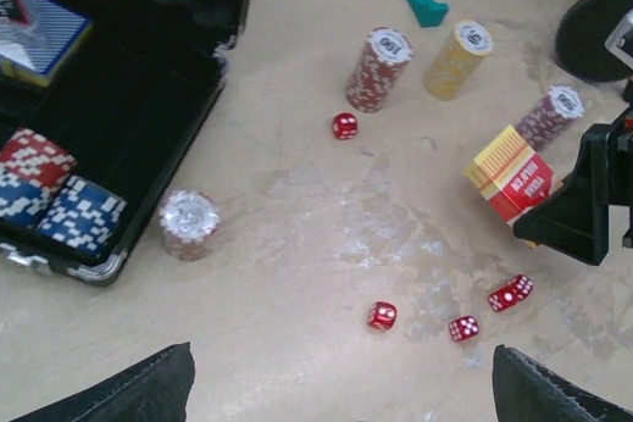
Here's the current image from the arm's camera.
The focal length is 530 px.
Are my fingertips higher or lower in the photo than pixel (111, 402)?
higher
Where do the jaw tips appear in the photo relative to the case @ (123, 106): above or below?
below
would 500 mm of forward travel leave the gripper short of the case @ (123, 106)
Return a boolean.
false
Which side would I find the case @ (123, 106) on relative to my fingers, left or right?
left
